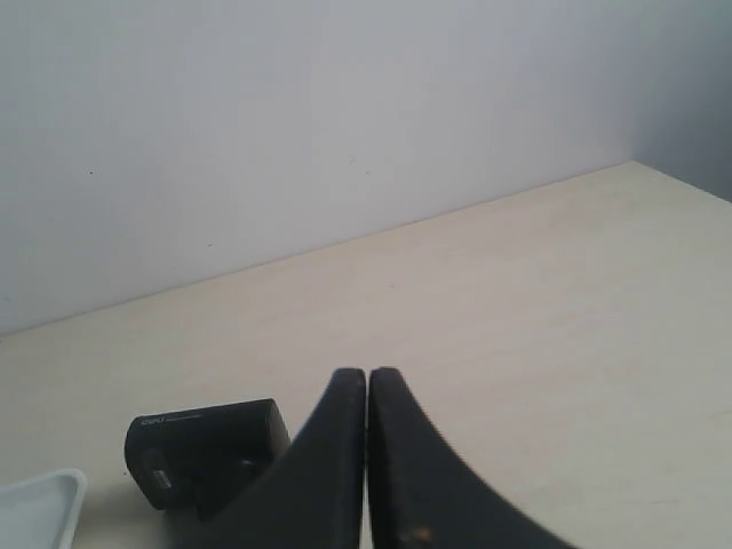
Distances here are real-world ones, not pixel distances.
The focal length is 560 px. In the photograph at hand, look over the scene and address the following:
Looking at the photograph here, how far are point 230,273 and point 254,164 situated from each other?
0.473ft

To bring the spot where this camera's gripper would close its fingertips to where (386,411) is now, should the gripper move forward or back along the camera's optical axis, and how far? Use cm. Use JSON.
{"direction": "back", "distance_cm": 2.4}

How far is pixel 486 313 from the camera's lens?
0.506 metres

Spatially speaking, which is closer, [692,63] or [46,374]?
[46,374]

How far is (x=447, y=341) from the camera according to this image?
0.483 metres

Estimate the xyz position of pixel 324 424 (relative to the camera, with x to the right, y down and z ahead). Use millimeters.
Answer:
(-6, 28, 91)

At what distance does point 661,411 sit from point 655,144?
19.05 inches

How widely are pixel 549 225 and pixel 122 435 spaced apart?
47.2 centimetres

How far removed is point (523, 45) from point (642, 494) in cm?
50.2

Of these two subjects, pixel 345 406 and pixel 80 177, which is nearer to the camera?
pixel 345 406

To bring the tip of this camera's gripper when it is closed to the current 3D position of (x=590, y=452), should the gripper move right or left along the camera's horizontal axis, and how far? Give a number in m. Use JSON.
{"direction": "right", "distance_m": 0.138}

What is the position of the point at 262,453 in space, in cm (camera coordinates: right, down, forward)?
(-6.2, 12.3, 34.6)

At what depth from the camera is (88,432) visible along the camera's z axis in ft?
1.580

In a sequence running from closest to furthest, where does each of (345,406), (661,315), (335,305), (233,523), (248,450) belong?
1. (233,523)
2. (345,406)
3. (248,450)
4. (661,315)
5. (335,305)

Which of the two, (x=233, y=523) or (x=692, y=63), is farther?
(x=692, y=63)

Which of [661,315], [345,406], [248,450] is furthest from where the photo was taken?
[661,315]

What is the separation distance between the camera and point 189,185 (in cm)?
66.2

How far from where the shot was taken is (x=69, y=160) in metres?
0.624

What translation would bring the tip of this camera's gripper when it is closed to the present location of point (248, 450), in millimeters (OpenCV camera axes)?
(-72, 87, 225)

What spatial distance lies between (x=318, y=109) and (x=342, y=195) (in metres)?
0.109

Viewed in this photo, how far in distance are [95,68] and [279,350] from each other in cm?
35.1

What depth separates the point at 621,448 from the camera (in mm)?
349

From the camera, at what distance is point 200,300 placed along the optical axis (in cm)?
65.9

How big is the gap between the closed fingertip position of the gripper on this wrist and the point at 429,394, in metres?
0.321

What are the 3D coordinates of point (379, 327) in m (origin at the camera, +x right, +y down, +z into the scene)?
(0.014, 0.071, 0.525)

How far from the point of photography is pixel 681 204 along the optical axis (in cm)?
60.7

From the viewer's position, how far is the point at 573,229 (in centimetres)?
61.0
